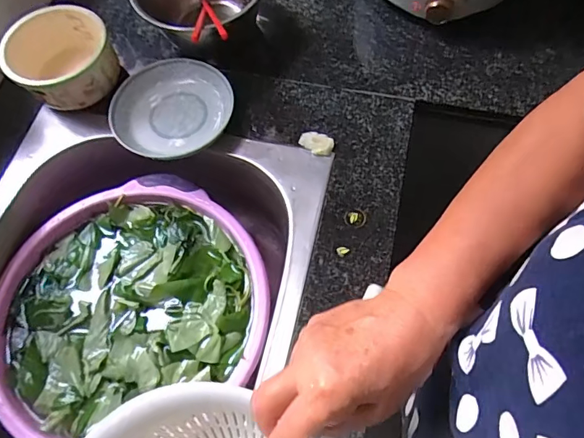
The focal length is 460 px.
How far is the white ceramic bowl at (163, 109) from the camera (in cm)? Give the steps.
Edges: (109, 109), (233, 109)
Physical size ≈ 16.1 cm
Size in pixels = 233 − 109 = 124 px
Depth = focal length × physical size ÷ size in pixels = 460 × 16.1 ÷ 124 = 59.7 cm
